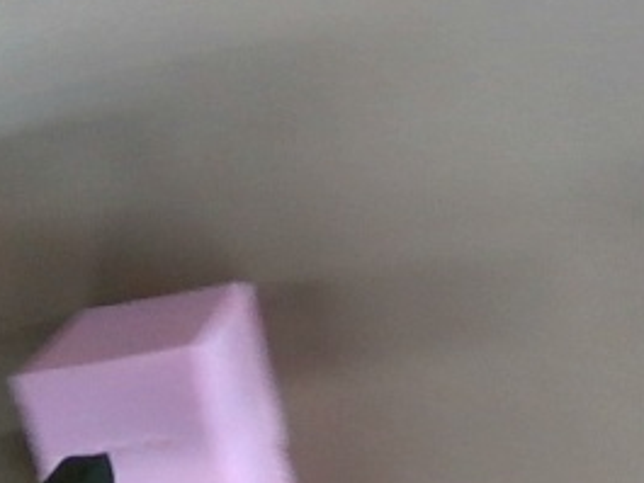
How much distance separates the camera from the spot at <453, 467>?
14.2 in

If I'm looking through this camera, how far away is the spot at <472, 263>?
13.2 in

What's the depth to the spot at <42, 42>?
13.1 in

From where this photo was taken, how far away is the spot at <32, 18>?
13.1 in

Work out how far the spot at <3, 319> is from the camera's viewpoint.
14.4 in

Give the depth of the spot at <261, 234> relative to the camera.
13.5 in

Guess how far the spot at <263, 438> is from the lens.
13.5 in

